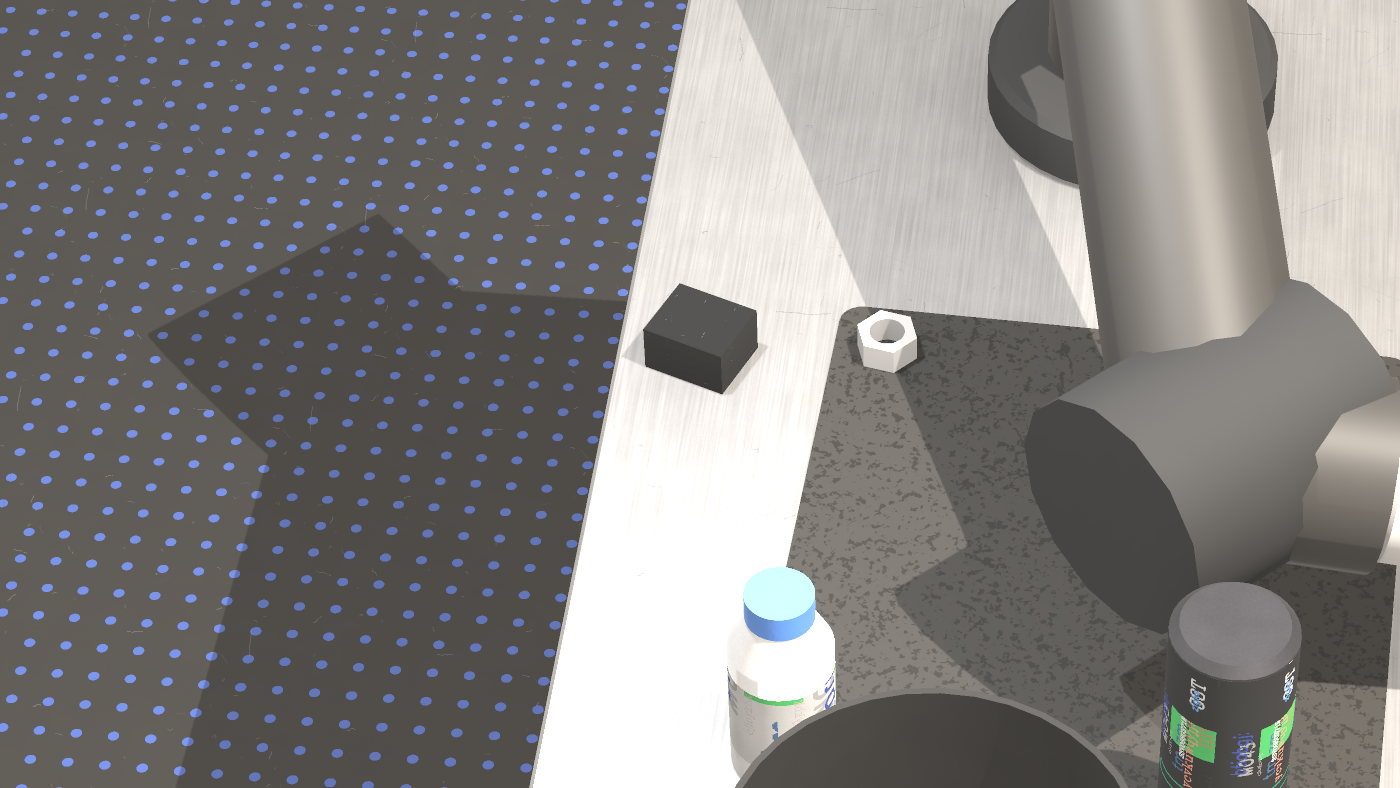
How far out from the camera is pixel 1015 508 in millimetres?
1907

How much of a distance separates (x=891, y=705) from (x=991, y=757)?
5.0 cm

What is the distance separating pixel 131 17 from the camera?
3376mm

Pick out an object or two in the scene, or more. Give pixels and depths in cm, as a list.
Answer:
- nut (887, 330): 198.3 cm

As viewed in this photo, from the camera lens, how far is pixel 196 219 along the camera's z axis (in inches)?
126.06

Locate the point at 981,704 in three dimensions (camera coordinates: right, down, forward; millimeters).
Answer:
(115, 127, 1704)

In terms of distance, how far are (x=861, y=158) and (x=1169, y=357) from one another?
1.259ft

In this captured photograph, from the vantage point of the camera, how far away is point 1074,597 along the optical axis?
6.126 ft

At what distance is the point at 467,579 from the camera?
115.25 inches

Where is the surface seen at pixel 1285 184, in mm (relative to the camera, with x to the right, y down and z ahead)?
(288, -103, 2057)

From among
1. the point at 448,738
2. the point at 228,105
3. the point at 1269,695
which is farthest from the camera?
the point at 228,105

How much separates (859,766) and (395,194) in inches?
60.91

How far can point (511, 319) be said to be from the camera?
3.112 meters

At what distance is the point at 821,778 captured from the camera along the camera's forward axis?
172.2 centimetres

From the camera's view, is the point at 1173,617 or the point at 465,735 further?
the point at 465,735

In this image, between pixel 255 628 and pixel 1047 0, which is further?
pixel 255 628

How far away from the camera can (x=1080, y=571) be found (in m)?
1.779

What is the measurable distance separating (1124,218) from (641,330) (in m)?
0.319
